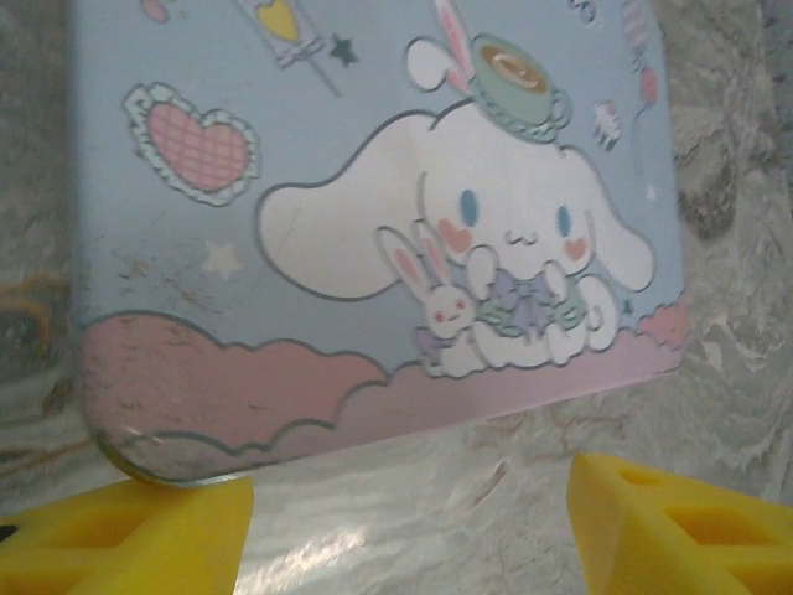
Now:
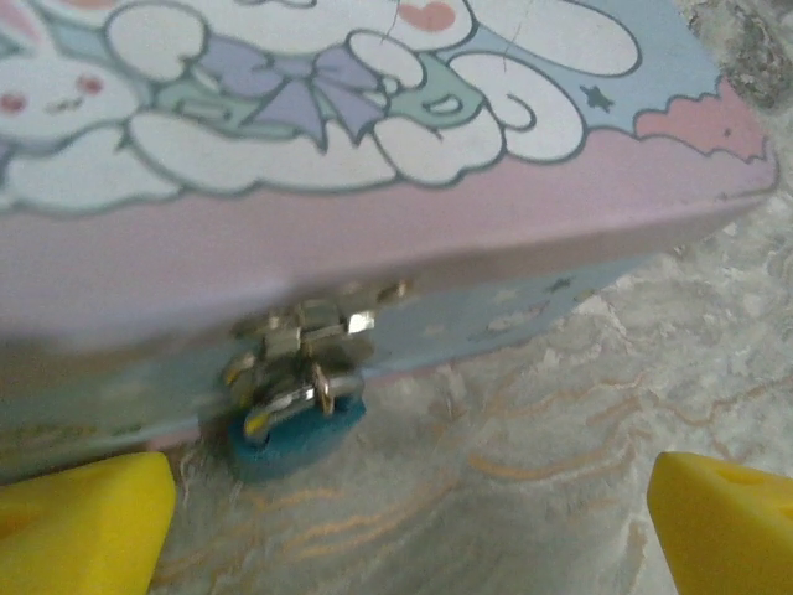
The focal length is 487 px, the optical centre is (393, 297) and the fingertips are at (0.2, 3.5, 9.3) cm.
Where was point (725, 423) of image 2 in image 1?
[574, 430]
